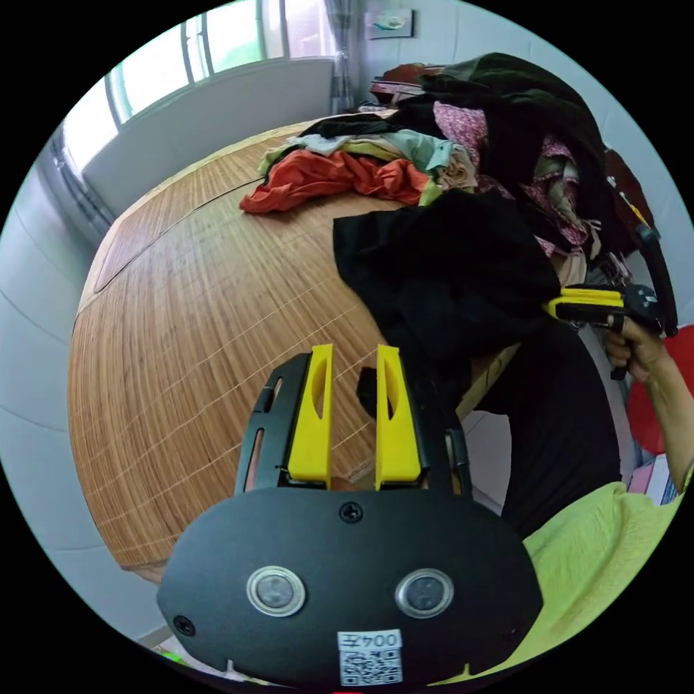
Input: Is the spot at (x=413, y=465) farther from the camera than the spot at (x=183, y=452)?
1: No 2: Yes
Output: 1: No
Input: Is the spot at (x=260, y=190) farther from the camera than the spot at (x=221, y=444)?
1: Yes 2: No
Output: 1: Yes
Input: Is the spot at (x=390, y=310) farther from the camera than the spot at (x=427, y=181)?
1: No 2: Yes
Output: 1: No
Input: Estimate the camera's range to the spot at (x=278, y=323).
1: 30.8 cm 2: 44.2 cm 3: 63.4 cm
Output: 1: 30.8 cm
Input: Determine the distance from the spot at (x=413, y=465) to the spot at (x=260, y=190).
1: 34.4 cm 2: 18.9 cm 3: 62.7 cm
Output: 3: 62.7 cm
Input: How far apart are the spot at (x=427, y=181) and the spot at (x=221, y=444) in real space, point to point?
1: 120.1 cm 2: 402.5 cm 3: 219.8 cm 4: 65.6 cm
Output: 4: 65.6 cm
